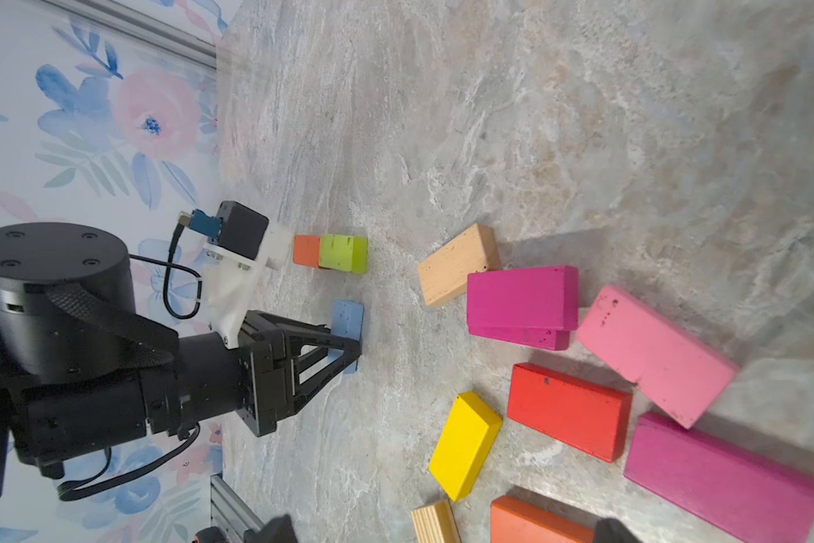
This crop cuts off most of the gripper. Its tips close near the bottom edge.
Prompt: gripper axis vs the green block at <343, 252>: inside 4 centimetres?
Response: No

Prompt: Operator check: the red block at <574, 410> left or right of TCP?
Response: Right

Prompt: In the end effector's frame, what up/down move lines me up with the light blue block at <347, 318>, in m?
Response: 0.065 metres down

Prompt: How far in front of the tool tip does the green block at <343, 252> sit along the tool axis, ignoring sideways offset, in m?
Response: ~0.269 metres

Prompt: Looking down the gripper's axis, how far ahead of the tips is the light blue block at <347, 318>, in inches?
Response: ~9.9 inches

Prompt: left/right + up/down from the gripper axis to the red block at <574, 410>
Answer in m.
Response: 0.061 metres right, 0.035 metres down

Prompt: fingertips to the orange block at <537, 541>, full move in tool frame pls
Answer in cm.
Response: 4.6 centimetres right, 10.4 centimetres down, 7.4 centimetres forward

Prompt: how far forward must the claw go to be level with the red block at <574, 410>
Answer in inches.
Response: ~3.6 inches

